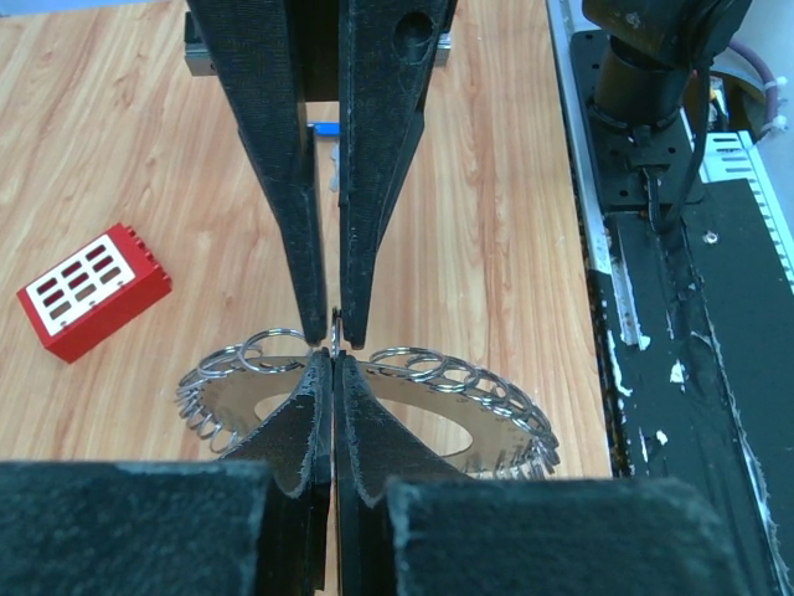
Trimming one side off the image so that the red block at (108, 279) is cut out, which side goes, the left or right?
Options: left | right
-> left
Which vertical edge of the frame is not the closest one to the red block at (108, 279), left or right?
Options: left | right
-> right
